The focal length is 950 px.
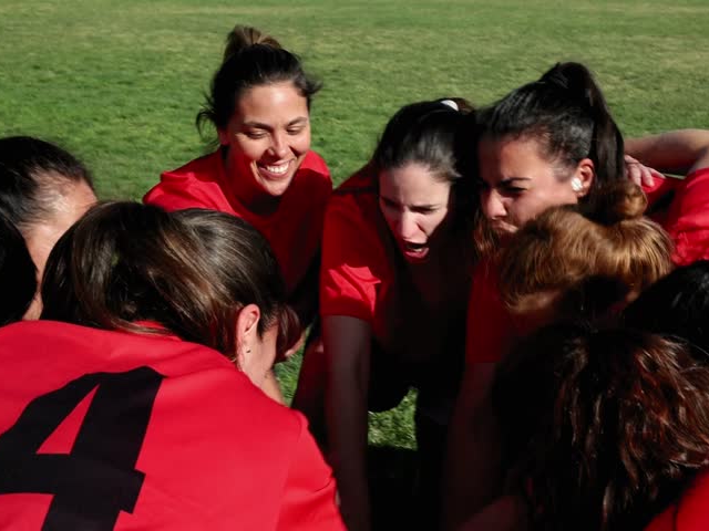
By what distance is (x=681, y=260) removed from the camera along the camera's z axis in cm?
255

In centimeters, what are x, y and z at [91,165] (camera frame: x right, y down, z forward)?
(-212, -81, 766)

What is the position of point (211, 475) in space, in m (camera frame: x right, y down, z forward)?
(-0.25, 0.36, 1.63)

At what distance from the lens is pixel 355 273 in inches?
117

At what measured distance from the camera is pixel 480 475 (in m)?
2.66

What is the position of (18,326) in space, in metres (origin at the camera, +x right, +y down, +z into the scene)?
(-0.67, 0.12, 1.89)

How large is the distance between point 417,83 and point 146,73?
3.58 metres

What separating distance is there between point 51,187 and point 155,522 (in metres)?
1.65

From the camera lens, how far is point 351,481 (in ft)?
8.89

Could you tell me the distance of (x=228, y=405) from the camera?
174cm

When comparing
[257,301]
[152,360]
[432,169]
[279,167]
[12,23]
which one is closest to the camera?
[152,360]

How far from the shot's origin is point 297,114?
350cm

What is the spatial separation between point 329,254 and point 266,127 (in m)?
0.69

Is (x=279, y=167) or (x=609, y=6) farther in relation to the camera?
(x=609, y=6)

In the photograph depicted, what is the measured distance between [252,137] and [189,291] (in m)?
1.48

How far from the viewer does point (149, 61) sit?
44.4ft

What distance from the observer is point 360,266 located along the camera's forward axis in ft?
9.85

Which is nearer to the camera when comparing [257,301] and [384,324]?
[257,301]

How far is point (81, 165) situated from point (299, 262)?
927 millimetres

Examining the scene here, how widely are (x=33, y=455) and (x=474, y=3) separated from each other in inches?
959

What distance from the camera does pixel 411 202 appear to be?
2.87 meters

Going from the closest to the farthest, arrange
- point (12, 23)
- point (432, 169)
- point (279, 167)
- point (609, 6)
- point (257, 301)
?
point (257, 301) < point (432, 169) < point (279, 167) < point (12, 23) < point (609, 6)

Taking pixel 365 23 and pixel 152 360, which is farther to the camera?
pixel 365 23
